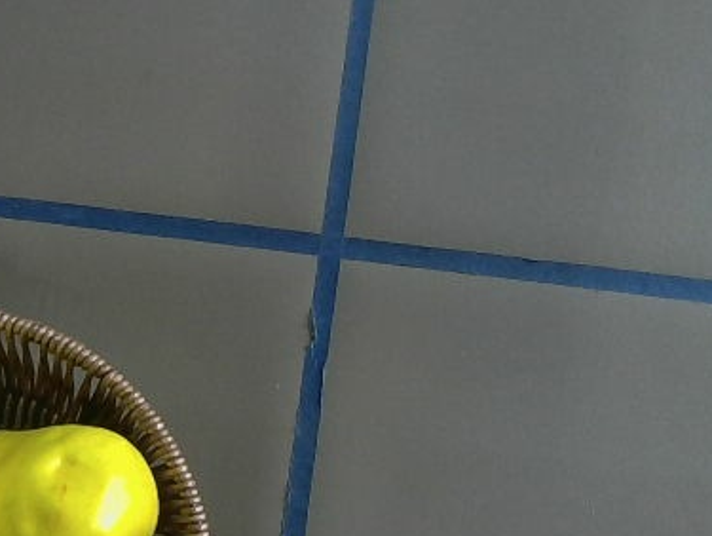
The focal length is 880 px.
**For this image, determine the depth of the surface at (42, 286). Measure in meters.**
0.393

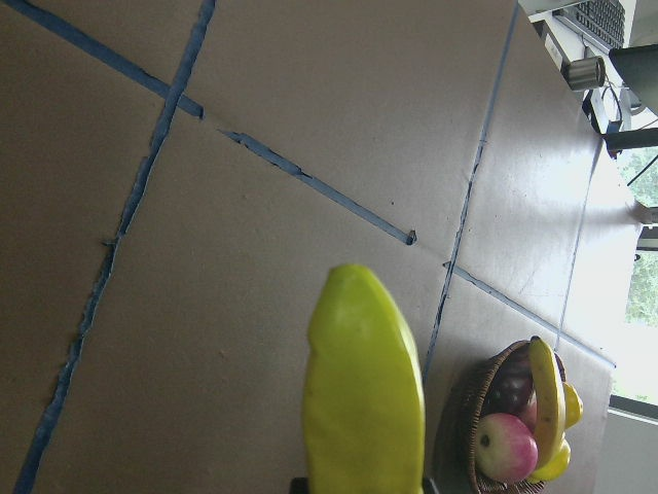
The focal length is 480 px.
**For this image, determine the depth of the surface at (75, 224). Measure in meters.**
0.295

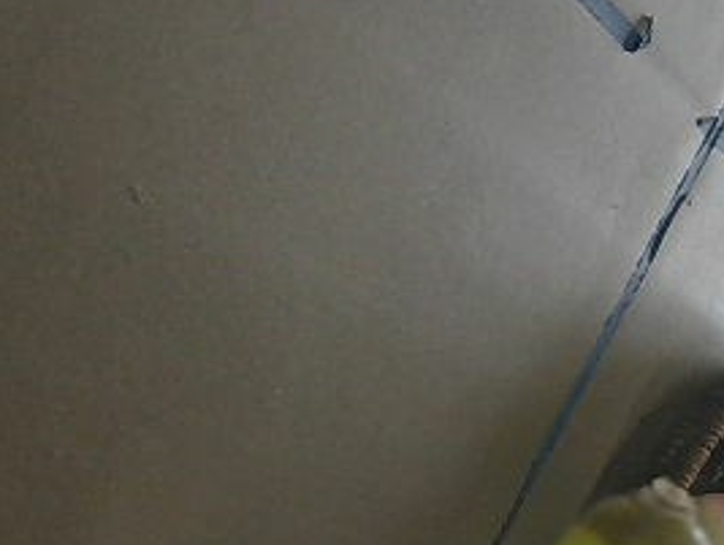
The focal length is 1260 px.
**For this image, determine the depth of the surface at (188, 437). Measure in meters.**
0.468

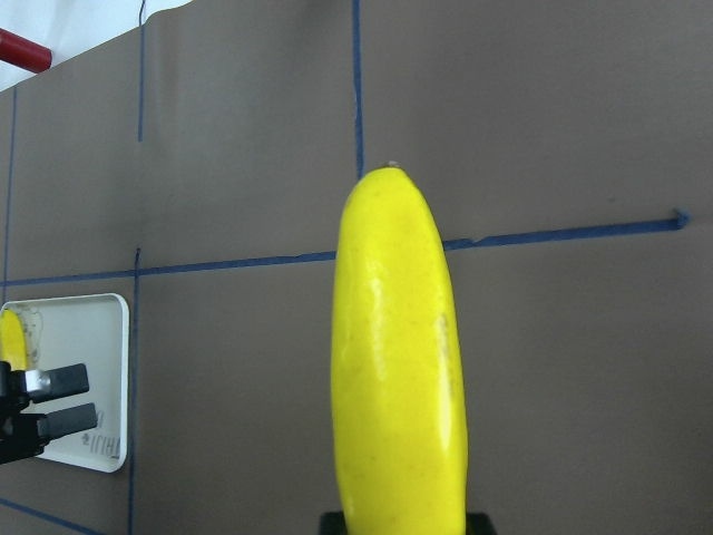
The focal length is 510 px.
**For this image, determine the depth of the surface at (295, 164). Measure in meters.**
0.640

